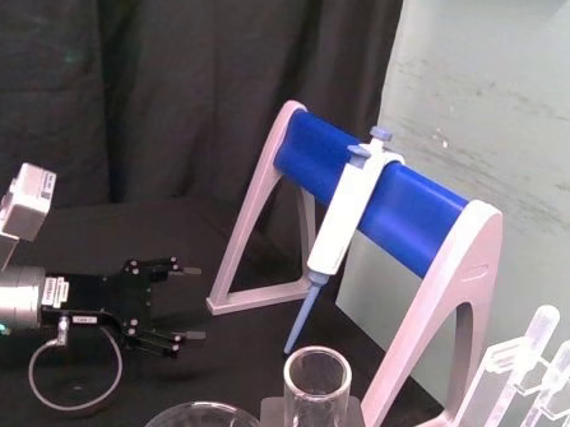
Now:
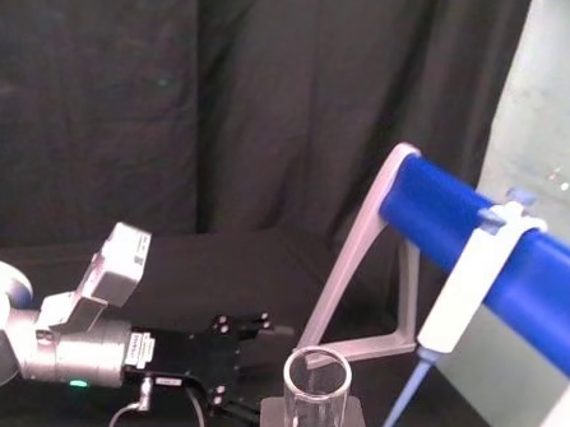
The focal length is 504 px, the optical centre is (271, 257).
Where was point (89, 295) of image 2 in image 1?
[0, 231]
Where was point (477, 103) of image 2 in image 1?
[367, 72]
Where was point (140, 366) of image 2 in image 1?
[57, 306]
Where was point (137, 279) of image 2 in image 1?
[45, 212]
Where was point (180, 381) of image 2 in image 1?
[96, 319]
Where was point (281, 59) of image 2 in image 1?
[182, 30]
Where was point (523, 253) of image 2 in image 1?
[386, 182]
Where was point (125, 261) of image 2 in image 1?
[33, 196]
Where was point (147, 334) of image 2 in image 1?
[61, 278]
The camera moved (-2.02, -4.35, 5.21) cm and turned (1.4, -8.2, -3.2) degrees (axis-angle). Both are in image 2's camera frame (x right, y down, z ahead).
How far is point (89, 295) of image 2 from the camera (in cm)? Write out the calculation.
Same point in image 1: (0, 231)
Lens distortion: small
Corrected for the turn = (0, 231) rotated by (-1.4, 8.2, 3.2) degrees = (89, 232)
Parallax in y = 232 − 295 = -63 px
Pixels from centre = 232 − 257 = -25 px
Depth = (focal length × move down − pixels from centre × move ahead) ÷ parallax = (504 × (-4.35) − (-25) × 5.21) ÷ (-63) = (-2192.4 − (-130.25)) ÷ (-63) = -2062.15 ÷ (-63) = 32.7 cm
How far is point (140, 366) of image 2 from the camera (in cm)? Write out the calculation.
Same point in image 1: (57, 306)
Lens distortion: small
Corrected for the turn = (57, 306) rotated by (-1.4, 8.2, 3.2) degrees = (135, 306)
Parallax in y = 306 − 366 = -60 px
Pixels from centre = 306 − 257 = 49 px
Depth = (focal length × move down − pixels from centre × move ahead) ÷ parallax = (504 × (-4.35) − 49 × 5.21) ÷ (-60) = (-2192.4 − 255.29) ÷ (-60) = -2447.69 ÷ (-60) = 40.8 cm
